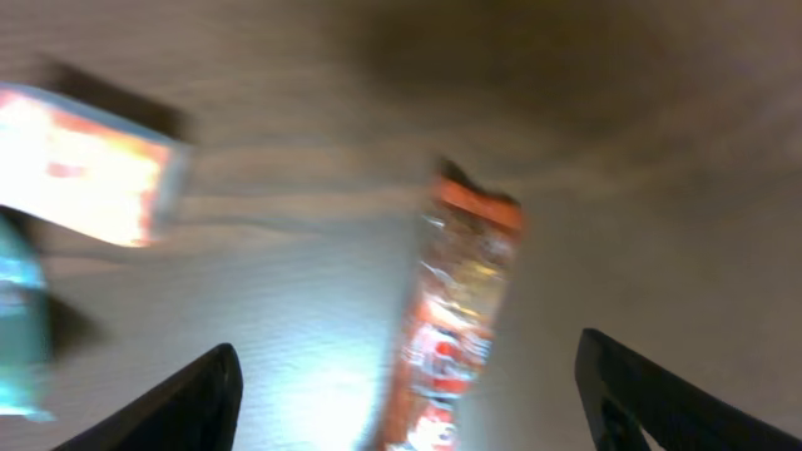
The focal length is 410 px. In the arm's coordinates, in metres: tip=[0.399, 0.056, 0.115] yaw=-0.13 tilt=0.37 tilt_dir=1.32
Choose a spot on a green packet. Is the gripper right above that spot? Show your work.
Green packet: pixel (23, 302)
Where the gripper would land: (387, 274)
Error right in the picture ≈ -0.182 m
Error up in the picture ≈ -0.012 m
Picture right, in the arm's axes = (cos(yaw), sin(yaw)) = (cos(-0.13), sin(-0.13)) = (0.992, -0.130)
Picture up, in the arm's axes = (-sin(yaw), cos(yaw)) = (0.130, 0.992)
Move = error right · picture right + error up · picture up = -0.182 · (0.992, -0.130) + (-0.012) · (0.130, 0.992) = (-0.182, 0.012) m
Goal = tip + move = (0.399, 0.056) + (-0.182, 0.012) = (0.217, 0.068) m
Length of the move = √((-0.182)² + 0.012²) = 0.182 m
Lined up (within 0.02 m)? 0.182 ≥ 0.02, so no
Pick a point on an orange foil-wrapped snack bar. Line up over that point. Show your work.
Orange foil-wrapped snack bar: pixel (474, 217)
Where the gripper would land: (387, 274)
Error right in the picture ≈ 0.046 m
Error up in the picture ≈ 0.030 m
Picture right, in the arm's axes = (cos(yaw), sin(yaw)) = (cos(-0.13), sin(-0.13)) = (0.992, -0.130)
Picture up, in the arm's axes = (-sin(yaw), cos(yaw)) = (0.130, 0.992)
Move = error right · picture right + error up · picture up = 0.046 · (0.992, -0.130) + 0.030 · (0.130, 0.992) = (0.050, 0.024) m
Goal = tip + move = (0.399, 0.056) + (0.050, 0.024) = (0.449, 0.080) m
Length of the move = √(0.050² + 0.024²) = 0.055 m
Lined up to begin with (within 0.02 m)? 0.055 ≥ 0.02, so no
